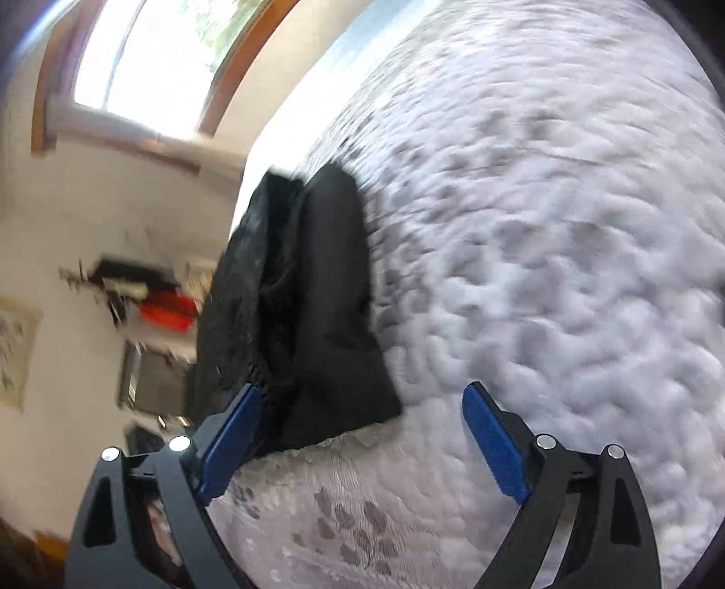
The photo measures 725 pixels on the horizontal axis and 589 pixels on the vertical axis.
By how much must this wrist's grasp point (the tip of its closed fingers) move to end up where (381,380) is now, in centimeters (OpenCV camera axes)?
(0.8, -0.2, 0.2)

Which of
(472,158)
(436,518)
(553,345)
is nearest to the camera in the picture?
(553,345)

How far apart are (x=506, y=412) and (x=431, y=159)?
0.172 meters

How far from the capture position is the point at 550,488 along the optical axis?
0.048m

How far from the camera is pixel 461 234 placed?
14.5 cm

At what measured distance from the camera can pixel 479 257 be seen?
0.133 m

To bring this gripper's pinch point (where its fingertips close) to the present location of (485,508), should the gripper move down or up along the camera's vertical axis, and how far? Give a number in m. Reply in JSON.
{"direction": "down", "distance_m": 0.060}

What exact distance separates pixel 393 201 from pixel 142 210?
2.619 metres

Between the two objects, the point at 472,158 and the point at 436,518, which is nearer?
the point at 436,518

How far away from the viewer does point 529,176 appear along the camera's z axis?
11.3 centimetres

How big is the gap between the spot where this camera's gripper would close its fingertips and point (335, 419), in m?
0.032

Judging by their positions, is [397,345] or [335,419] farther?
[397,345]

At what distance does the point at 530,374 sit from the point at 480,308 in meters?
0.042

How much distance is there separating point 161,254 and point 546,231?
9.546 feet

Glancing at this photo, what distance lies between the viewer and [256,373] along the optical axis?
15.8cm

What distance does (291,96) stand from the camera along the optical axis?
3.177 ft

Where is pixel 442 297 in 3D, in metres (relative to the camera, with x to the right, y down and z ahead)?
(0.043, -0.006, 0.148)

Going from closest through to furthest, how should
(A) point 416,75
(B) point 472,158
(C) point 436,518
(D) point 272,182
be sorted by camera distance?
(C) point 436,518 < (B) point 472,158 < (D) point 272,182 < (A) point 416,75

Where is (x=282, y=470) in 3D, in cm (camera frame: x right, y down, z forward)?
(-8.4, 17.2, 25.1)

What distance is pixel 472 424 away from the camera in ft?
0.338

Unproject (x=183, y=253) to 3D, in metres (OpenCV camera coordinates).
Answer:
(-1.727, -0.531, 2.255)

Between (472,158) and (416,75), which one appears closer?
(472,158)

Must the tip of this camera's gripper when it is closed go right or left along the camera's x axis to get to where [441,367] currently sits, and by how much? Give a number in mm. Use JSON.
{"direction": "right", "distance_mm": 40}

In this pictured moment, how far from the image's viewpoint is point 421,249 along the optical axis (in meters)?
0.169

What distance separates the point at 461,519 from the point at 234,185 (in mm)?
2363

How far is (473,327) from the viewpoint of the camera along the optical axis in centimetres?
12.9

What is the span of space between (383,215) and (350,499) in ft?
0.717
